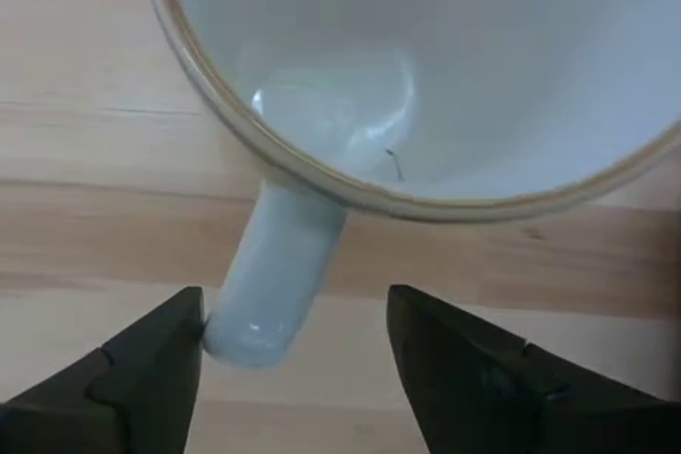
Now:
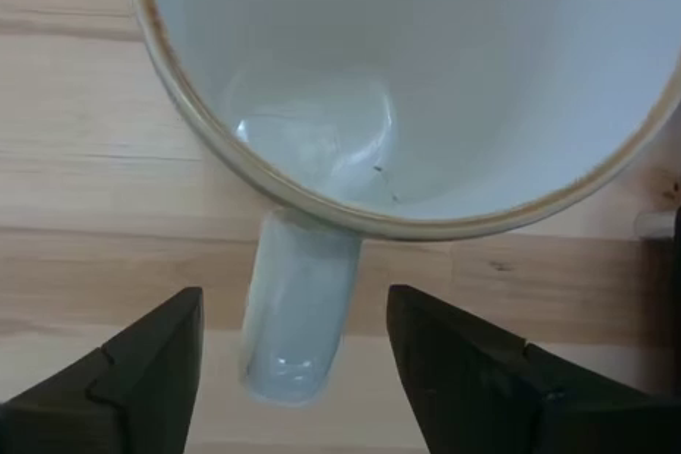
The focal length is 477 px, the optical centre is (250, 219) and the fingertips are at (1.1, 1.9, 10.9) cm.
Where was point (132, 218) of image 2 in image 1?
[156, 175]
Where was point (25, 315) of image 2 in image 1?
[50, 270]
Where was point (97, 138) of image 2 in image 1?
[117, 92]
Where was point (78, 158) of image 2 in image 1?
[99, 112]
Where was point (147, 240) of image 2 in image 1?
[171, 198]
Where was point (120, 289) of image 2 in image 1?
[144, 246]
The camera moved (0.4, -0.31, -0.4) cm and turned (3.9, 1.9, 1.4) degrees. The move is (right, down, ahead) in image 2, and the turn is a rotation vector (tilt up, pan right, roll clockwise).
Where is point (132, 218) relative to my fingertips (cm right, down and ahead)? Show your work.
Same point in image 1: (156, 175)
Lens distortion: small
Corrected for the turn = (156, 175) rotated by (-3.9, -1.9, -1.4) degrees = (139, 210)
Parallax in y = 210 - 218 = -8 px, too small to triangulate
Depth by eye ≈ 18.7 cm
Right of the camera = (x - centre x) * depth / focal length = (132 - 250) * 18.7 / 477 = -4.6 cm
Down from the camera = (y - centre y) * depth / focal length = (218 - 219) * 18.7 / 477 = 0.0 cm
From the fingertips = (right, down, depth) - fingertips = (-4.6, 0.0, 18.7) - (1.1, 1.9, 10.9) = (-5.7, -1.9, 7.8) cm
Would closing now pinch that exact spot? no
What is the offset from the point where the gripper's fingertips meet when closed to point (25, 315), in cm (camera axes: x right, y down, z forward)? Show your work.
Same point in image 1: (50, 270)
Lens distortion: small
Corrected for the turn = (50, 270) rotated by (-3.9, -1.9, -1.4) degrees = (31, 309)
Parallax in x = 31 - 25 = 6 px, too small to triangulate
Depth by eye ≈ 18.4 cm
Right of the camera = (x - centre x) * depth / focal length = (25 - 250) * 18.4 / 477 = -8.7 cm
Down from the camera = (y - centre y) * depth / focal length = (315 - 219) * 18.4 / 477 = 3.7 cm
From the fingertips = (right, down, depth) - fingertips = (-8.7, 3.7, 18.4) - (1.1, 1.9, 10.9) = (-9.8, 1.8, 7.5) cm
Would closing now pinch that exact spot? no
